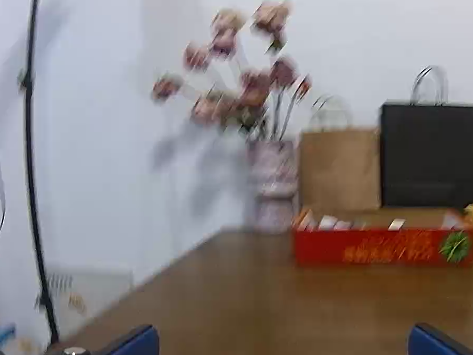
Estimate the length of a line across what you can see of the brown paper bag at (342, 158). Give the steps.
Real size ≈ 21.4 cm
Edge pixels: (299, 159), (379, 158)
Size in the image = √((379 − 299)² + (159 − 158)²) = 80 px
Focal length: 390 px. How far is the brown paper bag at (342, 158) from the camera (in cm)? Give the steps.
Depth = focal length × real size / size in the image = 390 × 21.4 / 80 = 104.3 cm
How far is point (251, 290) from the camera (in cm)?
58.6
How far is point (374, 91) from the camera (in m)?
1.011
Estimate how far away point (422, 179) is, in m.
0.930
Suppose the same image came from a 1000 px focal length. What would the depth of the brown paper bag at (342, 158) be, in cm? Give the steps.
Depth = focal length × real size / size in the image = 1000 × 21.4 / 80 = 267.5 cm
